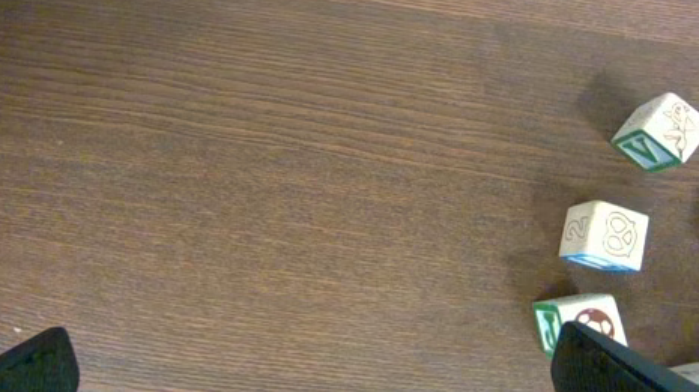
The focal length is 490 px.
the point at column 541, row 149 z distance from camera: 30.6 cm
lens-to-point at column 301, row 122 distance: 29.6 cm
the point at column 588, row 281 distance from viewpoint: 29.4 cm
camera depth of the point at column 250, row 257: 27.9 cm
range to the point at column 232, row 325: 27.1 cm
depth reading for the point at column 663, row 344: 29.1 cm
